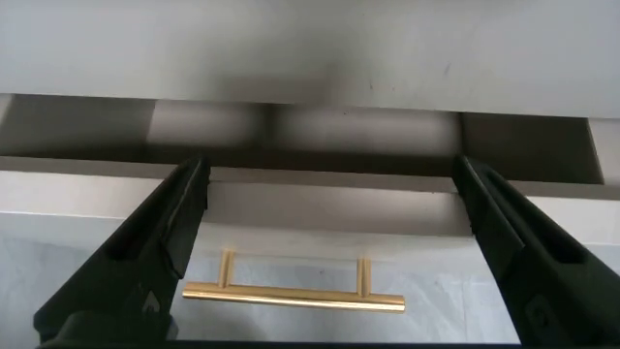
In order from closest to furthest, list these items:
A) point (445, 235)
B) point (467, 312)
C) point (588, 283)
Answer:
point (588, 283) < point (445, 235) < point (467, 312)

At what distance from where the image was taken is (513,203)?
9.5 centimetres

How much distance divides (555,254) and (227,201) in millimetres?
109

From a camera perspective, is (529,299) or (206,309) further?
(206,309)

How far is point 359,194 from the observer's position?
0.125 metres

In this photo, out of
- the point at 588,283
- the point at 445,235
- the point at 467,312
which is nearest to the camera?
the point at 588,283

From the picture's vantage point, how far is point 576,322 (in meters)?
0.066

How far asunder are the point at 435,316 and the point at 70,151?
30.4cm

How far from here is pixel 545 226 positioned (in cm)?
8.5

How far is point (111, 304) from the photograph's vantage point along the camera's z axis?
6.5 centimetres

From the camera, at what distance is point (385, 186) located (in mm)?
126

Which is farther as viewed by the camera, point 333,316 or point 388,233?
point 333,316

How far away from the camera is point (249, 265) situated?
0.276 m

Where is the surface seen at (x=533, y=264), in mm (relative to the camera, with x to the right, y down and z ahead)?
(57, 23, 80)

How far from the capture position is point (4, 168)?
13.9 cm

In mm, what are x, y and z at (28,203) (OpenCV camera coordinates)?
(-118, 12, 132)

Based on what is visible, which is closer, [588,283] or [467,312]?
[588,283]

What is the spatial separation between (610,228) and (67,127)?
29.5 centimetres

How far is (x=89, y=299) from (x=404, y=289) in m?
0.248

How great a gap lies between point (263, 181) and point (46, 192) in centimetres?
9.3

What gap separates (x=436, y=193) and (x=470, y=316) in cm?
19.7

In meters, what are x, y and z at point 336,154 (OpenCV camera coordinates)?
(0.027, -0.019, 0.309)

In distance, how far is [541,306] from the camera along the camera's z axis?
77 millimetres
